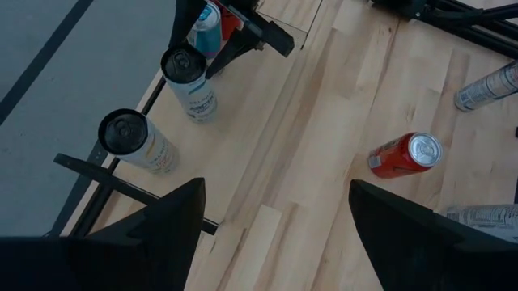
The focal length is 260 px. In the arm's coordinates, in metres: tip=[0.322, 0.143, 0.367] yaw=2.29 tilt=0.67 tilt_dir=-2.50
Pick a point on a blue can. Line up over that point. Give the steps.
Blue can: pixel (204, 37)
Where the gripper would land: (254, 225)
Error right in the picture: about -0.080 m
Error up in the picture: about 0.252 m
Picture right, in the arm's axes = (cos(yaw), sin(yaw)) = (cos(2.29), sin(2.29)) = (-0.659, 0.752)
Picture up, in the arm's axes = (-sin(yaw), cos(yaw)) = (-0.752, -0.659)
Move = error right * picture right + error up * picture up = -0.080 * (-0.659, 0.752) + 0.252 * (-0.752, -0.659) = (-0.137, -0.226) m
Goal = tip + move = (0.322, 0.143) + (-0.137, -0.226) = (0.185, -0.083) m
Distance to move = sqrt((-0.137)^2 + (-0.226)^2) = 0.264 m
Lined up already (within 0.02 m)? 0.264 >= 0.02, so no
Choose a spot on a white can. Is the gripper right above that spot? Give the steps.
White can: pixel (132, 140)
Where the gripper would land: (254, 225)
Error right in the picture: about -0.142 m
Error up in the picture: about 0.082 m
Picture right, in the arm's axes = (cos(yaw), sin(yaw)) = (cos(2.29), sin(2.29)) = (-0.659, 0.752)
Picture up, in the arm's axes = (-sin(yaw), cos(yaw)) = (-0.752, -0.659)
Move = error right * picture right + error up * picture up = -0.142 * (-0.659, 0.752) + 0.082 * (-0.752, -0.659) = (0.032, -0.161) m
Goal = tip + move = (0.322, 0.143) + (0.032, -0.161) = (0.354, -0.018) m
Distance to move = sqrt(0.032^2 + (-0.161)^2) = 0.164 m
Lined up (within 0.02 m)? 0.164 >= 0.02, so no
